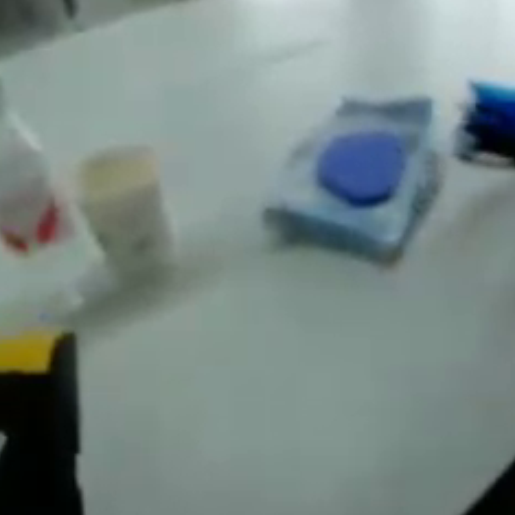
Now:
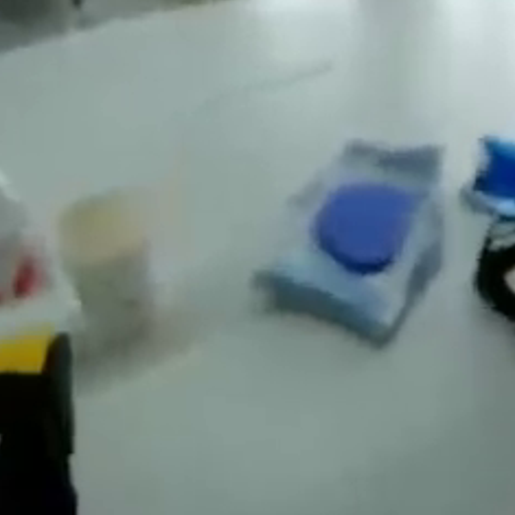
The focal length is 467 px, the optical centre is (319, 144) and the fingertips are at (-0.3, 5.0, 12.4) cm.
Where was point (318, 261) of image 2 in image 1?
[323, 199]
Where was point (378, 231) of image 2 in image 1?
[377, 169]
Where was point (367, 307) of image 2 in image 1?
[372, 231]
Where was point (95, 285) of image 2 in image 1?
[115, 228]
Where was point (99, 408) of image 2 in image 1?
[120, 345]
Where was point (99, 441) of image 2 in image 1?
[121, 373]
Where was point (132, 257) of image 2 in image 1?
[149, 195]
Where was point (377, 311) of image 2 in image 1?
[383, 233]
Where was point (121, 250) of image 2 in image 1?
[139, 190]
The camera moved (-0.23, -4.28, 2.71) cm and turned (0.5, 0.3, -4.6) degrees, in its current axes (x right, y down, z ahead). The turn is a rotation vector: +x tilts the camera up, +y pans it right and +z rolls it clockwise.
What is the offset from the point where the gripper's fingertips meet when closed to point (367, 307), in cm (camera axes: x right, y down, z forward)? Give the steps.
Match in image 1: (372, 231)
Lens distortion: too large to triangulate
Depth: about 30.7 cm
Right of the camera: about 3.3 cm
Down from the camera: about 11.3 cm
Offset = (right, down, depth) - fingertips = (3.3, 11.3, 30.7) - (-0.3, 5.0, 12.4) = (3.6, 6.3, 18.3) cm
Would the fingertips close on that exact spot? no
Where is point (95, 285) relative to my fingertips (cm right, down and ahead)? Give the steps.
Match in image 1: (115, 228)
Lens distortion: too large to triangulate
Depth: about 25.5 cm
Right of the camera: about -13.9 cm
Down from the camera: about 8.7 cm
Offset = (right, down, depth) - fingertips = (-13.9, 8.7, 25.5) - (-0.3, 5.0, 12.4) = (-13.6, 3.7, 13.1) cm
Would the fingertips close on that exact spot? no
